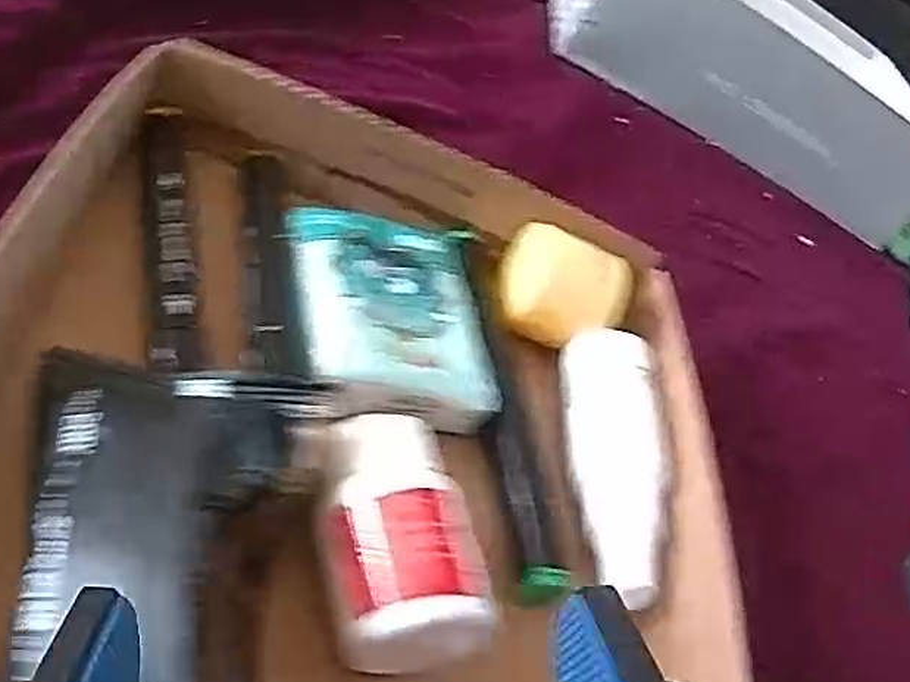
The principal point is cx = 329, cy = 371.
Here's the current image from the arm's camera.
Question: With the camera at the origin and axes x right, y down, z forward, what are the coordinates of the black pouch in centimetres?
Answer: (-3.2, 3.2, 15.5)

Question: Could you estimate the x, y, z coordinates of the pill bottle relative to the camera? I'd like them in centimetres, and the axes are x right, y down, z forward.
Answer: (1.3, 3.5, 18.7)

